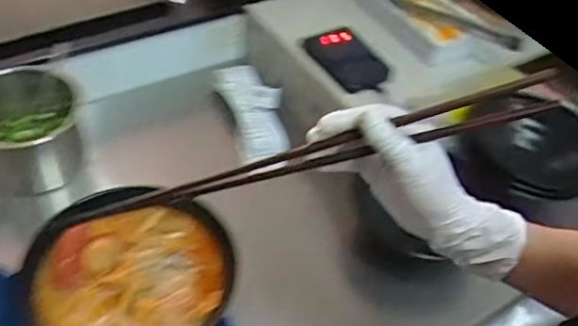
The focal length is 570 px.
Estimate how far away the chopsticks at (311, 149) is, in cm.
44.8
